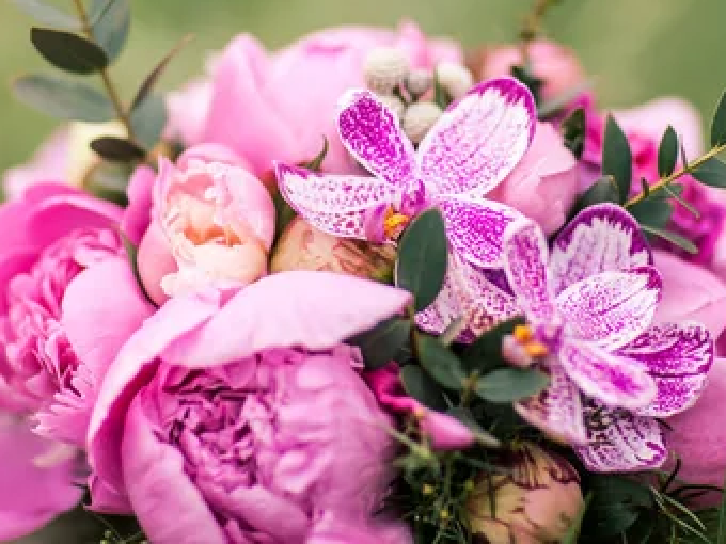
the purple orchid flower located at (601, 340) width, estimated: 7 centimetres
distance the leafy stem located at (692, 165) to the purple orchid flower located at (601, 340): 6 centimetres
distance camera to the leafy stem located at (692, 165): 56 centimetres
